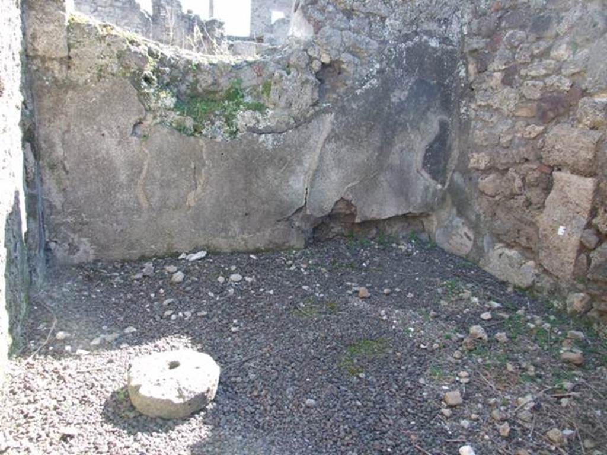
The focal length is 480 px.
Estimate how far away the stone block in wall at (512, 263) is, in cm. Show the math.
Edges: (487, 252), (534, 281)
True size ≈ 33.1 cm
Size in pixels = √((534 - 487)² + (281 - 252)²) = 55 px
Depth = focal length × true size / size in pixels = 480 × 33.1 / 55 = 288.9 cm
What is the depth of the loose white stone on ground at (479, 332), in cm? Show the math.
Edges: (469, 333), (487, 334)
True size ≈ 9.0 cm
Size in pixels = √((487 - 469)² + (334 - 333)²) = 18 px
Depth = focal length × true size / size in pixels = 480 × 9.0 / 18 = 240.0 cm
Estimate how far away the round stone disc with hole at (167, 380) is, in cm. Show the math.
Edges: (126, 384), (218, 384)
True size ≈ 34.9 cm
Size in pixels = 218 - 126 = 92 px
Depth = focal length × true size / size in pixels = 480 × 34.9 / 92 = 182.1 cm
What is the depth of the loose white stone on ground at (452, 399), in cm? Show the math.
Edges: (443, 398), (462, 398)
True size ≈ 7.9 cm
Size in pixels = 462 - 443 = 19 px
Depth = focal length × true size / size in pixels = 480 × 7.9 / 19 = 199.6 cm
